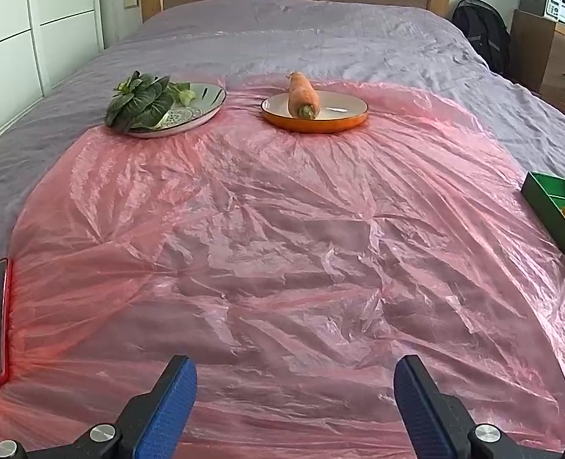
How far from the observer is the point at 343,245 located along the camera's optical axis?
317 mm

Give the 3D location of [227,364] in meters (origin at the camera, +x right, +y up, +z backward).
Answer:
(-0.037, -0.089, -0.224)

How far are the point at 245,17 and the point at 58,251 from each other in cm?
127.5

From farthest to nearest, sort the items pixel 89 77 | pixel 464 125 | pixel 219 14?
pixel 219 14 > pixel 89 77 > pixel 464 125

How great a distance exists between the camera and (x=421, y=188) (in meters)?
0.379

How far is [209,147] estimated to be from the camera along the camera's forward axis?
1.482 ft

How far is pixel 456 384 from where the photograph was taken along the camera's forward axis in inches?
8.16

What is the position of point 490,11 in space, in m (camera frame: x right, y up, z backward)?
(1.091, 1.215, -1.424)

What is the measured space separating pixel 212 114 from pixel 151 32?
989mm

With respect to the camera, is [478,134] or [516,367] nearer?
[516,367]

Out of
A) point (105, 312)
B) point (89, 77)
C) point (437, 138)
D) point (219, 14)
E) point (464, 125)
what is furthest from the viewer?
point (219, 14)

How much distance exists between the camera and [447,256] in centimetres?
30.0

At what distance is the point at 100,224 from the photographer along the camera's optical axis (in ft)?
1.085

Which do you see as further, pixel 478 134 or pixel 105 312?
pixel 478 134

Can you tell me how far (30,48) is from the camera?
0.992 m

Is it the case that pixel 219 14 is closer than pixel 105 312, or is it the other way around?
pixel 105 312

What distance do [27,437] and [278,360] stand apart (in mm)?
193

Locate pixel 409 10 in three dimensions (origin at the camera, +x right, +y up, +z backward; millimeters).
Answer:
(565, 1020, -1342)

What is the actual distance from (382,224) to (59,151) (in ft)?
1.559

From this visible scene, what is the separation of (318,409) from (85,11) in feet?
6.468

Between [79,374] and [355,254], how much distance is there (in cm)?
24.4

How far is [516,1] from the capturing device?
4.623ft

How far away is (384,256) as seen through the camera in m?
0.305
